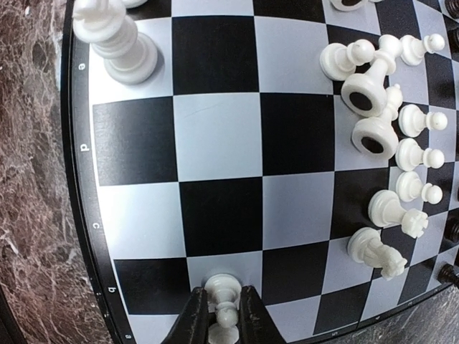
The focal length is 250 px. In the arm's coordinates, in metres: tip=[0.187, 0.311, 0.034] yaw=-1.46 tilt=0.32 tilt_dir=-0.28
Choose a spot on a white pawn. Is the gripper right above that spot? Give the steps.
White pawn: pixel (410, 155)
Spot straight below the gripper: (223, 297)
Error right in the image ≈ 0.087 m
Error up in the image ≈ 0.059 m
Image right, in the arm's axes = (cos(yaw), sin(yaw)) = (cos(-1.46), sin(-1.46)) = (0.111, -0.994)
Image up, in the arm's axes = (-sin(yaw), cos(yaw)) = (0.994, 0.111)
Move = error right · image right + error up · image up = 0.087 · (0.111, -0.994) + 0.059 · (0.994, 0.111) = (0.068, -0.080) m
Goal = tip + move = (0.187, 0.311) + (0.068, -0.080) = (0.255, 0.231) m
Distance to move = √(0.068² + (-0.080)²) = 0.105 m
Lined up (within 0.02 m)? 0.105 ≥ 0.02, so no
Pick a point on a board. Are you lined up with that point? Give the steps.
Board: pixel (220, 165)
Spot straight below the gripper: (223, 297)
Error right in the image ≈ 0.000 m
Error up in the image ≈ 0.055 m
Image right, in the arm's axes = (cos(yaw), sin(yaw)) = (cos(-1.46), sin(-1.46)) = (0.111, -0.994)
Image up, in the arm's axes = (-sin(yaw), cos(yaw)) = (0.994, 0.111)
Move = error right · image right + error up · image up = 0.000 · (0.111, -0.994) + 0.055 · (0.994, 0.111) = (0.055, 0.006) m
Goal = tip + move = (0.187, 0.311) + (0.055, 0.006) = (0.242, 0.317) m
Distance to move = √(0.055² + 0.006²) = 0.055 m
Lined up (within 0.02 m)? 0.055 ≥ 0.02, so no
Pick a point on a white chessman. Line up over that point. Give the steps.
White chessman: pixel (366, 247)
Spot straight below the gripper: (223, 297)
Error right in the image ≈ 0.064 m
Error up in the image ≈ 0.018 m
Image right, in the arm's axes = (cos(yaw), sin(yaw)) = (cos(-1.46), sin(-1.46)) = (0.111, -0.994)
Image up, in the arm's axes = (-sin(yaw), cos(yaw)) = (0.994, 0.111)
Move = error right · image right + error up · image up = 0.064 · (0.111, -0.994) + 0.018 · (0.994, 0.111) = (0.025, -0.062) m
Goal = tip + move = (0.187, 0.311) + (0.025, -0.062) = (0.212, 0.249) m
Distance to move = √(0.025² + (-0.062)²) = 0.067 m
Already lined up (within 0.02 m)? 0.067 ≥ 0.02, so no
